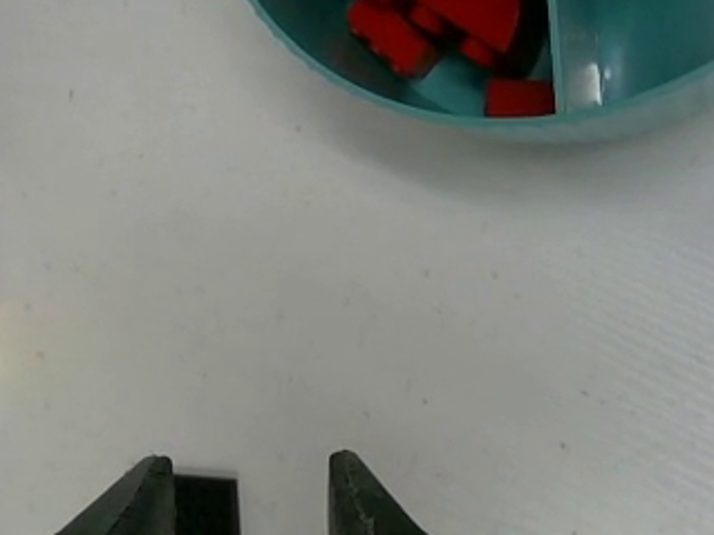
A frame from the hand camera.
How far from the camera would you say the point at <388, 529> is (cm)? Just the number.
10.4
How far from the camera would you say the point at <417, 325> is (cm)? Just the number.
28.8
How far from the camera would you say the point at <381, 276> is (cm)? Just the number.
29.2
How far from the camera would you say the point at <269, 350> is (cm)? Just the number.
30.8
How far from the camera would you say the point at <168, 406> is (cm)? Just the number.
32.5
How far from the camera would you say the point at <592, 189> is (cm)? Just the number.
26.7
